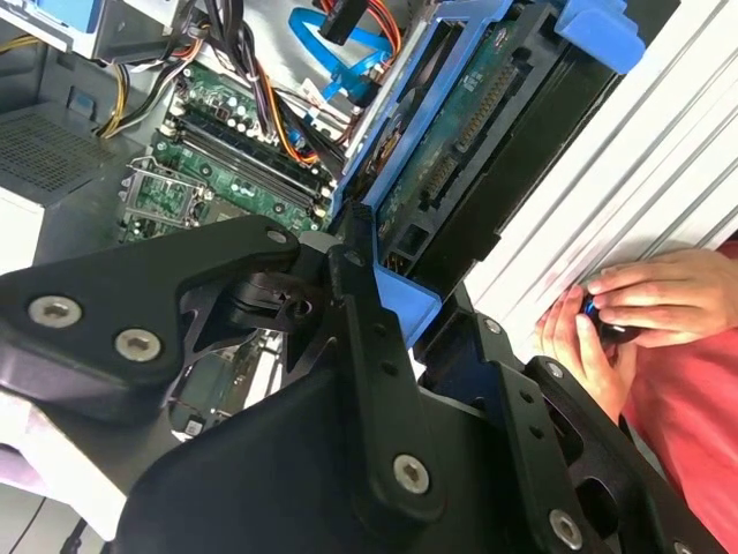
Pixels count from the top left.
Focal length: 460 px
**So how far away from us is the spot at pixel (219, 332) in this picture?
[a] 10.3 centimeters [b] 21.6 centimeters**
a

**So how far away from us is the spot at pixel (65, 314) in this picture?
[a] 6.4 centimeters [b] 4.4 centimeters [c] 9.3 centimeters**
a

**So how far away from us is the spot at pixel (284, 489) in this picture?
[a] 10.1 centimeters [b] 6.0 centimeters [c] 16.9 centimeters**
b

**So how far away from us is the spot at pixel (46, 320) in this picture?
[a] 6.2 centimeters [b] 38.6 centimeters [c] 21.0 centimeters [d] 11.4 centimeters**
a

**So how far away from us is the spot at pixel (707, 427) in this picture?
[a] 57.9 centimeters [b] 27.7 centimeters [c] 121.2 centimeters [d] 13.2 centimeters**
a

